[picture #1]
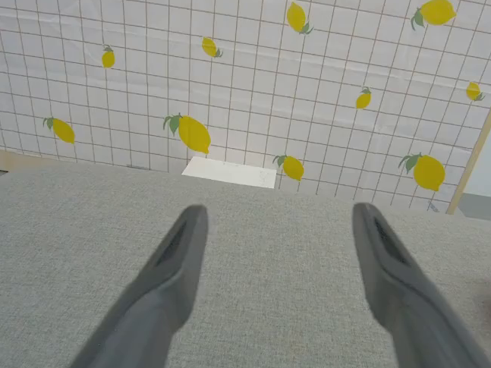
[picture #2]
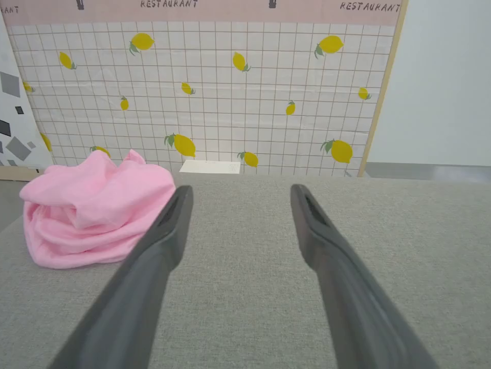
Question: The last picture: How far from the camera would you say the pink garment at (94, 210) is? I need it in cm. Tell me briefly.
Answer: Looks like 24.5 cm.

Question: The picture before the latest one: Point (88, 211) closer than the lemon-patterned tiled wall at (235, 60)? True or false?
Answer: true

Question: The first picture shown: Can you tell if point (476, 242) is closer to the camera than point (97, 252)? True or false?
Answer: false

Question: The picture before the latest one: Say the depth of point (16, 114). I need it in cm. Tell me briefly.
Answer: Close to 97.9 cm.

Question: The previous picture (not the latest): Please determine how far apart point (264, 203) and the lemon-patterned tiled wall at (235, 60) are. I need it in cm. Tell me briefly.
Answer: Around 53.4 cm, point to point.

